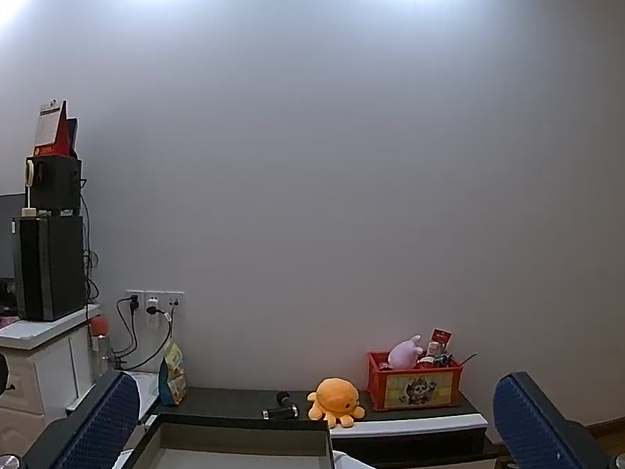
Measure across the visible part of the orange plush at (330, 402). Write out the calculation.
Physical size ≈ 15.8 cm
Opposite edges: (312, 403), (358, 401)
Size in the image = √((358 - 312)² + (403 - 401)²) = 46 px
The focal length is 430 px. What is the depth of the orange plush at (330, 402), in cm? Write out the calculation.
Distance = focal length · physical size / size in the image = 430 · 15.8 / 46 = 147.7 cm
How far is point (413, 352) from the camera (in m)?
1.491
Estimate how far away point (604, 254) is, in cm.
167.9
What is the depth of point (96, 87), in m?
1.535
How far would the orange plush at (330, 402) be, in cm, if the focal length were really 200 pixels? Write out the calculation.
Distance = focal length · physical size / size in the image = 200 · 15.8 / 46 = 68.7 cm
